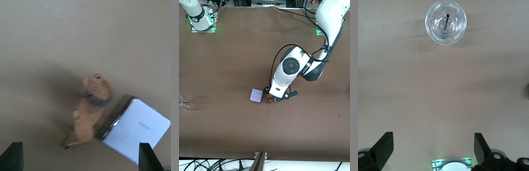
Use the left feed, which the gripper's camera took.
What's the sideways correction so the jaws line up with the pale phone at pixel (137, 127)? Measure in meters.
Just about 0.076m to the right.
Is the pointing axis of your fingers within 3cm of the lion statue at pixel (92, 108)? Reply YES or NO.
YES.
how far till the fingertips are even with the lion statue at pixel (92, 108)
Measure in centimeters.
Approx. 7.9cm.
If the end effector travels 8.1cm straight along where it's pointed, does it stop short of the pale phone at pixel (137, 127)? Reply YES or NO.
YES.
